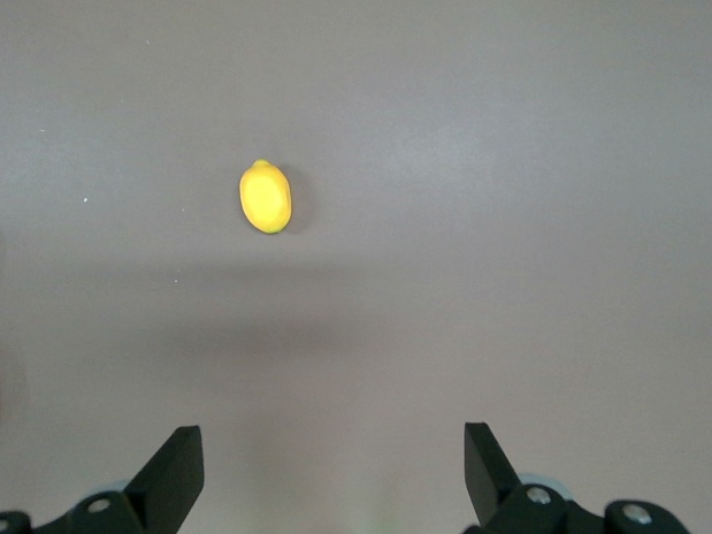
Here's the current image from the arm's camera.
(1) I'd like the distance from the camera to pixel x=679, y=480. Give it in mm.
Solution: 639
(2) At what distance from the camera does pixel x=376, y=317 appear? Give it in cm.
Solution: 61.3
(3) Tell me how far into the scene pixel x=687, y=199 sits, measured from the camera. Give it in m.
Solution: 0.577
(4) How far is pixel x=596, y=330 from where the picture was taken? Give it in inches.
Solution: 23.9
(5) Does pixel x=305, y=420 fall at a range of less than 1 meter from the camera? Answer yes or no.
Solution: yes
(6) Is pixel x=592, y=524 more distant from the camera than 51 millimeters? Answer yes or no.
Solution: yes
